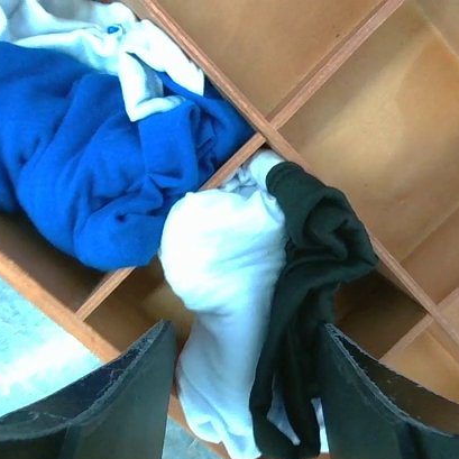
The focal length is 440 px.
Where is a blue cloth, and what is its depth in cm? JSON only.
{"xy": [7, 128], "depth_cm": 11.9}
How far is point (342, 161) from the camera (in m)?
0.177
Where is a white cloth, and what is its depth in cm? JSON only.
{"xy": [223, 235], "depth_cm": 12.8}
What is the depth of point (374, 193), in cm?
18.2
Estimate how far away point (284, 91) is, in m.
0.168
